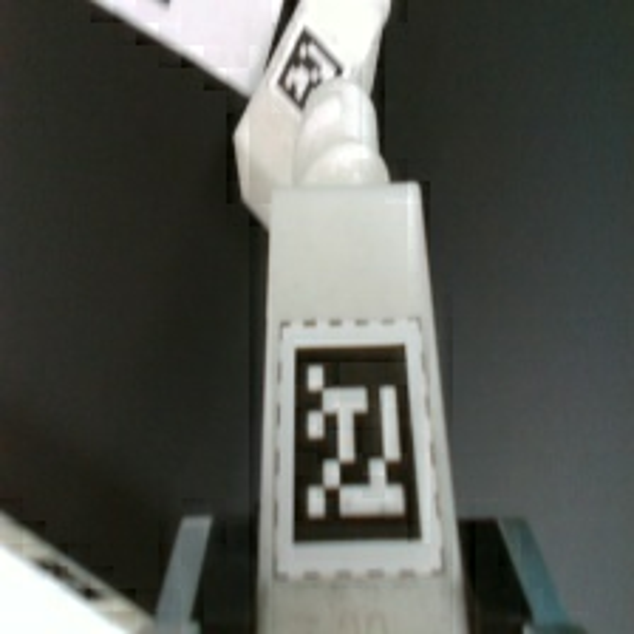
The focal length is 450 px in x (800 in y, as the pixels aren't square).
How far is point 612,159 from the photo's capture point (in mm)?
215

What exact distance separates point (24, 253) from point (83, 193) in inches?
1.04

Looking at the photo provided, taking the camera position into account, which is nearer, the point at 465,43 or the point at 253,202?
the point at 253,202

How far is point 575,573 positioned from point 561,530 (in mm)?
10

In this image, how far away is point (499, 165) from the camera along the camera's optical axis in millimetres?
209

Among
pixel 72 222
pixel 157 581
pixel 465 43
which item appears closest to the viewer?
pixel 157 581

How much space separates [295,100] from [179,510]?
9.9 cm

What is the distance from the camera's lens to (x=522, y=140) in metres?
0.213

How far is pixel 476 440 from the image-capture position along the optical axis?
0.183m

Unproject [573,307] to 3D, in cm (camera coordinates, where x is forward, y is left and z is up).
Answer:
(19.8, -11.1, 0.1)

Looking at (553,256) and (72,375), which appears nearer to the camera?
(72,375)

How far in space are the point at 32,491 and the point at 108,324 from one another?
43 millimetres

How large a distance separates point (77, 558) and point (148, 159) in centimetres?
9.5

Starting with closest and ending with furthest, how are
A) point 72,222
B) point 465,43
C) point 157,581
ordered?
point 157,581
point 72,222
point 465,43

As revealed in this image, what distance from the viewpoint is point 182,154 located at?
0.648 feet

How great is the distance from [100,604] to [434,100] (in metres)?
0.182

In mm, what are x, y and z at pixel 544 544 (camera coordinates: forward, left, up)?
(178, -88, -52)

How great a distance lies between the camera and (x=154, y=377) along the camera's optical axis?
0.178m

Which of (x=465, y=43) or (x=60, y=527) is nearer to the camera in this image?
(x=60, y=527)

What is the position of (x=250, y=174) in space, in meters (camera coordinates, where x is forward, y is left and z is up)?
(0.173, 0.027, 0.030)

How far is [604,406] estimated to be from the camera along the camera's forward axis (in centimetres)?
19.0

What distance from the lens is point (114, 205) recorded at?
0.190 meters

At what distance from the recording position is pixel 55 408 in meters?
0.173
